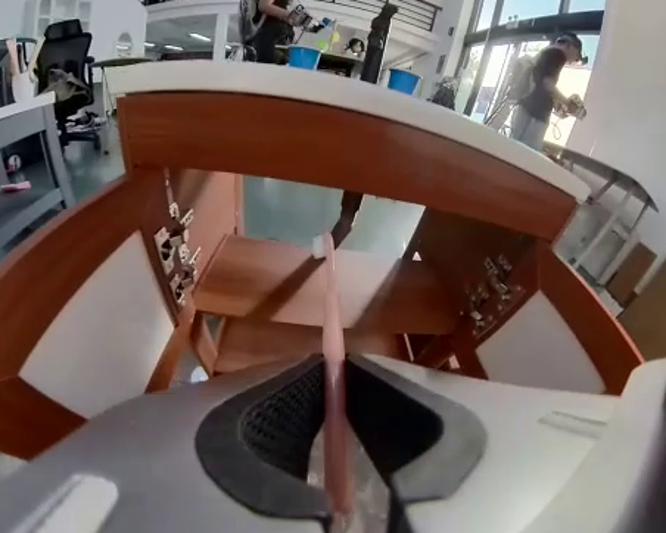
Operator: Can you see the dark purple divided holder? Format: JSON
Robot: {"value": false}
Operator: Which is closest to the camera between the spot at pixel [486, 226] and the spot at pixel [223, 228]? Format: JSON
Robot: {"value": "spot at pixel [486, 226]"}
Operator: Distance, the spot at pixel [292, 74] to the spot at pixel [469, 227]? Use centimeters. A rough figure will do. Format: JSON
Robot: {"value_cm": 45}
